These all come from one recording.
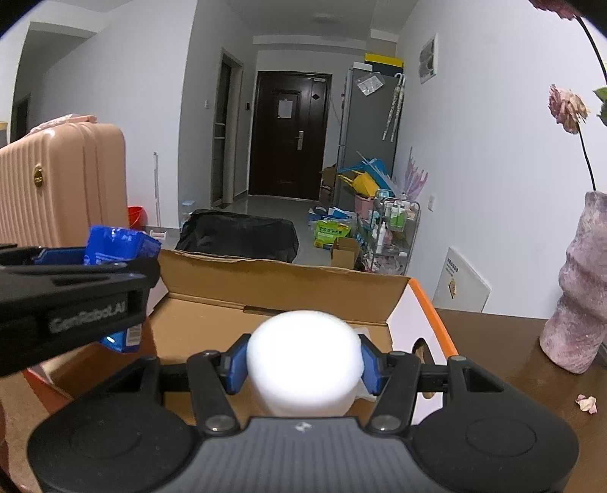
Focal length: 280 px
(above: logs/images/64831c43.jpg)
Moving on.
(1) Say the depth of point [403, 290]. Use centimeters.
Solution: 30.8 cm.
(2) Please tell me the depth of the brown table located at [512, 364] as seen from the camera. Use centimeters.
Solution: 26.8 cm.
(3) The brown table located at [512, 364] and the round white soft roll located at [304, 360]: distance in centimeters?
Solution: 31.6 cm.
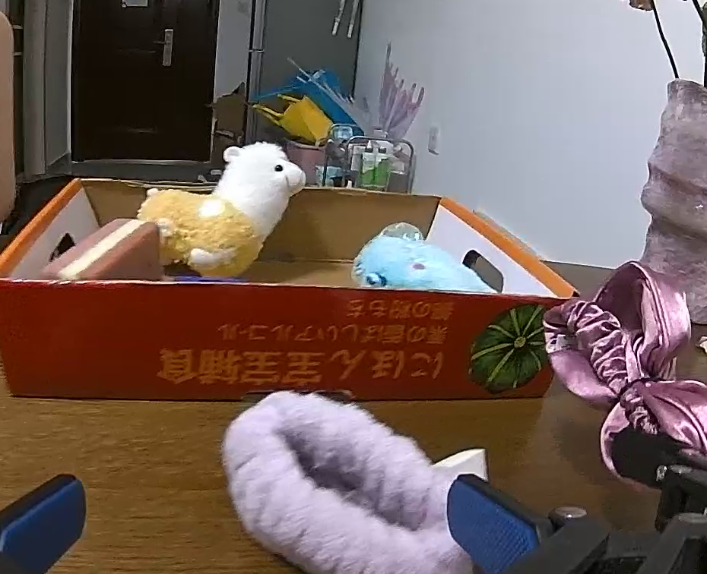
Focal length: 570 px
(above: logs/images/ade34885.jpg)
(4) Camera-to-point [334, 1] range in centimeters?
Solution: 267.3 cm.
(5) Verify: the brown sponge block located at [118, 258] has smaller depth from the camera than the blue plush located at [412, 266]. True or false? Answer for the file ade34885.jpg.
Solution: True.
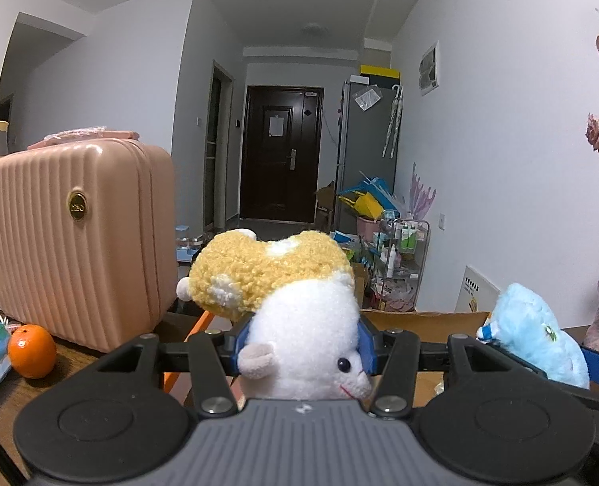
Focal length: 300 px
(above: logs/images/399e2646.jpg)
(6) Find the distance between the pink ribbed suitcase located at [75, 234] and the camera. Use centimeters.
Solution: 22.3 cm.
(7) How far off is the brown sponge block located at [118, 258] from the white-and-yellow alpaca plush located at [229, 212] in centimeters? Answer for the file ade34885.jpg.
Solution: 13.7 cm.
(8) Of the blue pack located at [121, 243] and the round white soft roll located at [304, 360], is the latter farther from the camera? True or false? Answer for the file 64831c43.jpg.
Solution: False.
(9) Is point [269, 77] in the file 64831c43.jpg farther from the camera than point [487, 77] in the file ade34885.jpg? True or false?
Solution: True.
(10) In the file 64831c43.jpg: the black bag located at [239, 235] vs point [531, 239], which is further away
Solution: The black bag located at [239, 235].
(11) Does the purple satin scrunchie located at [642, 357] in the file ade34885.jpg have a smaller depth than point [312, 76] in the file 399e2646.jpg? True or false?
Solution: True.
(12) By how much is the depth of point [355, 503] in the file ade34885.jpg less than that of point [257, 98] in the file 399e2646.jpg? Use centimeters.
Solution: 395.2 cm.
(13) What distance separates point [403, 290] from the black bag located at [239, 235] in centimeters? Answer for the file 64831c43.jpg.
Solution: 85.4 cm.
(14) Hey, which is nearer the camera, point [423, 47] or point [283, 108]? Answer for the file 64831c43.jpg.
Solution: Point [423, 47].
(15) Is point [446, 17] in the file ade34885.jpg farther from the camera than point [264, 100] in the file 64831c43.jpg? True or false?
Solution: False.
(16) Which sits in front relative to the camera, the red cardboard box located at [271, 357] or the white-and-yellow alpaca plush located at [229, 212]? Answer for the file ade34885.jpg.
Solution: The red cardboard box.
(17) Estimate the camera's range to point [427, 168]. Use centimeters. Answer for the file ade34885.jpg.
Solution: 189.8 cm.
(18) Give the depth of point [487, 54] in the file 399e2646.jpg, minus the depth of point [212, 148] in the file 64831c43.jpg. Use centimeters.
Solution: -197.5 cm.
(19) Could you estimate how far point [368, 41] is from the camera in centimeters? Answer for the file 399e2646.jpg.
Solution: 286.3 cm.
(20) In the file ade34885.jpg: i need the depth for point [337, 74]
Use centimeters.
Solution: 283.4 cm.
